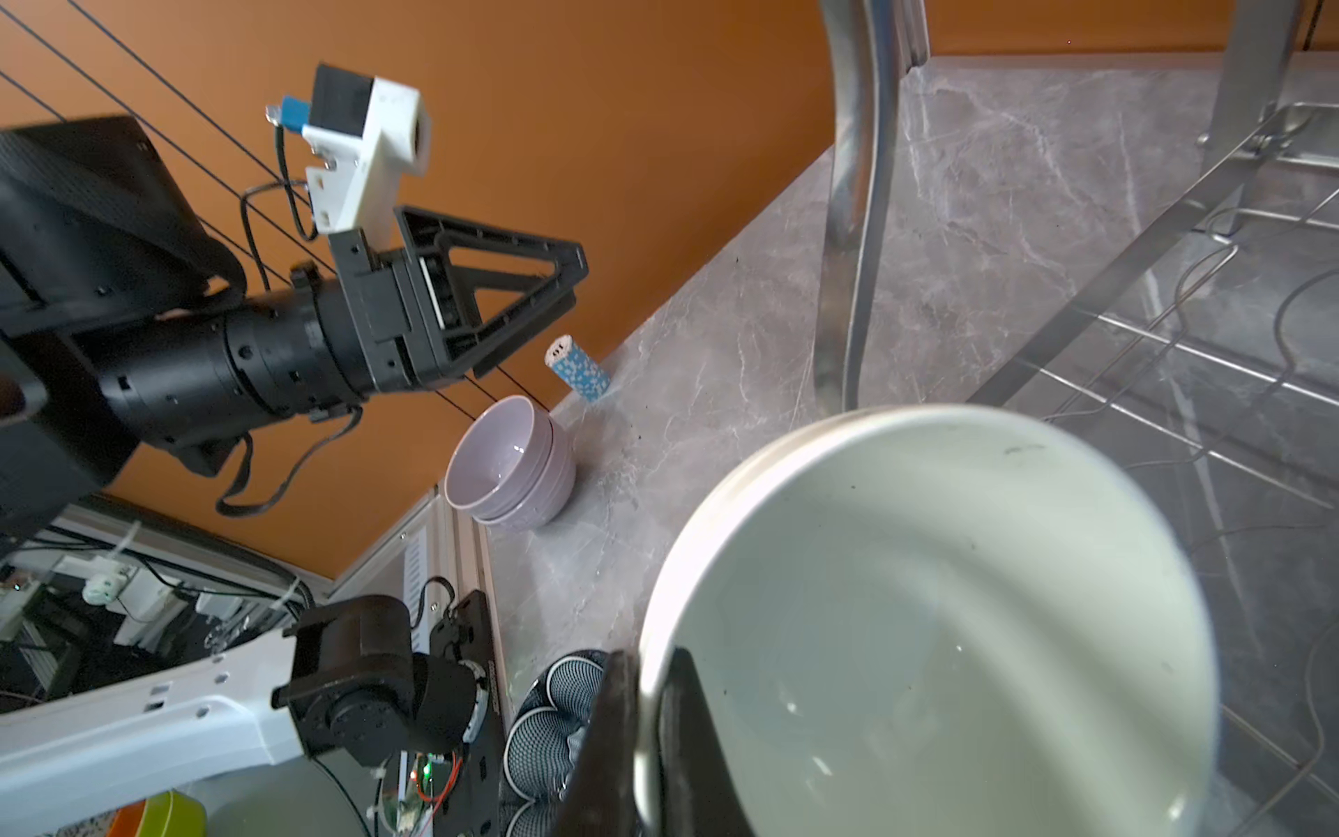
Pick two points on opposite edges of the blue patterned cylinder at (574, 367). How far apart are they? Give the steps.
Physical span ≈ 8.0 cm
Opposite edges: (551, 343), (603, 396)
Span in pixels = √((603 − 551)² + (396 − 343)²) = 74 px
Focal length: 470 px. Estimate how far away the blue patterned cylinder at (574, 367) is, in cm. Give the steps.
Distance from the camera = focal length × physical span ÷ span in pixels = 470 × 8.0 ÷ 74 = 50.8 cm
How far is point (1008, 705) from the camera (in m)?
0.120
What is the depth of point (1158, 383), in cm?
26.2
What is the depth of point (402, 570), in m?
0.579
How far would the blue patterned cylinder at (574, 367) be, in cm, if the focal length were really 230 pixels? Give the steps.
Distance from the camera = focal length × physical span ÷ span in pixels = 230 × 8.0 ÷ 74 = 24.9 cm
